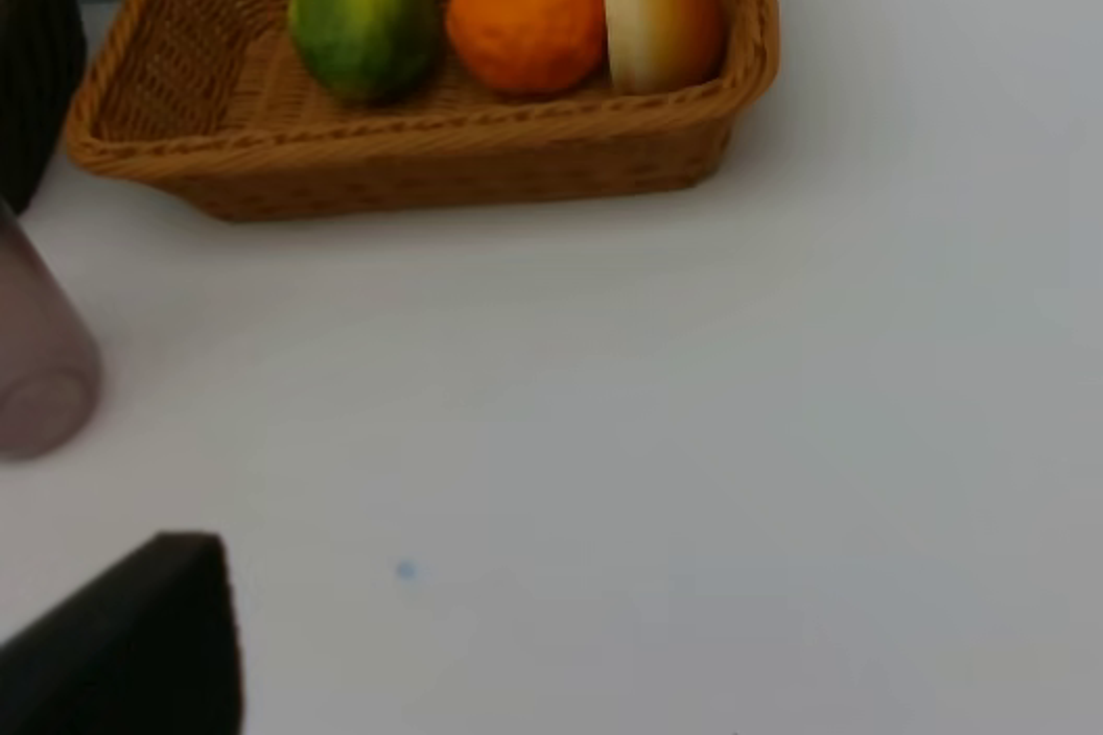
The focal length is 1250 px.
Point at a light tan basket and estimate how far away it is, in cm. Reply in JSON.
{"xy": [420, 153], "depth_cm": 44.1}
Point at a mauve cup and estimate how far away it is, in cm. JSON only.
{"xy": [38, 349], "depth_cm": 41.3}
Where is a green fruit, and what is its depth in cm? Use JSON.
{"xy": [366, 17], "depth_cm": 49.6}
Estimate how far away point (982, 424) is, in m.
0.405
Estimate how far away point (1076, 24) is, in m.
0.543
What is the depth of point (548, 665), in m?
0.362
